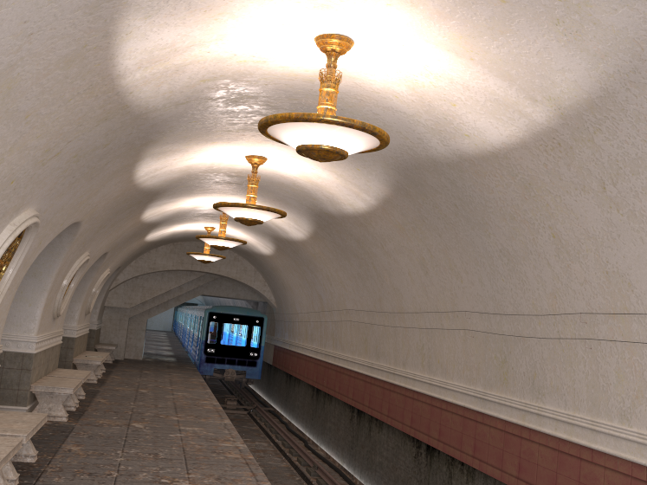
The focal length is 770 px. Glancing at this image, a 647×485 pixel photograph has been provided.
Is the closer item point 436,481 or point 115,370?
point 436,481

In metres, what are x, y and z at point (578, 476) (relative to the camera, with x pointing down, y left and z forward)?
(2.16, -2.35, 6.98)

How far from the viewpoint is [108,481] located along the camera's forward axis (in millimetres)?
8086

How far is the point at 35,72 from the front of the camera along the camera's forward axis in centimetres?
469

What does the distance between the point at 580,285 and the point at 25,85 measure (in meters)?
4.80

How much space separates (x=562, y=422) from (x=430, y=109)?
3268mm

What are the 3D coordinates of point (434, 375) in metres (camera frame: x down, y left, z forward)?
(1.89, -1.58, 10.87)

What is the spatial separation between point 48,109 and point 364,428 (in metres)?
10.3

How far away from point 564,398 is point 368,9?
4250 millimetres

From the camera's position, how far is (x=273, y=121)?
5.54 m

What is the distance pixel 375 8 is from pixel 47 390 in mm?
8674

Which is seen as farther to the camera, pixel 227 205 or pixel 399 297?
pixel 399 297

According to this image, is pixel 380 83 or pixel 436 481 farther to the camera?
pixel 436 481

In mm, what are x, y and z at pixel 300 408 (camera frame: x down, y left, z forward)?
(4448, 621, 20658)

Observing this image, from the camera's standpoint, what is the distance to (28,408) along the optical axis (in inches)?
454

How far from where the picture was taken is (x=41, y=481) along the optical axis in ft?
25.7

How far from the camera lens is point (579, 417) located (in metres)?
7.04

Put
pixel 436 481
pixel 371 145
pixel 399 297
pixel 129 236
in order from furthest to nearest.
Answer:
1. pixel 129 236
2. pixel 399 297
3. pixel 436 481
4. pixel 371 145

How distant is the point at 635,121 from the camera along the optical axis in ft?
16.4

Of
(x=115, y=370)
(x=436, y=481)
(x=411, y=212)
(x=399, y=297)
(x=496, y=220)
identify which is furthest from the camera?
(x=115, y=370)

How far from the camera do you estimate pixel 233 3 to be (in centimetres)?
510

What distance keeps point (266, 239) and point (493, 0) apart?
1440 centimetres

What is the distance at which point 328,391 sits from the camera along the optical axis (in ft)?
56.4
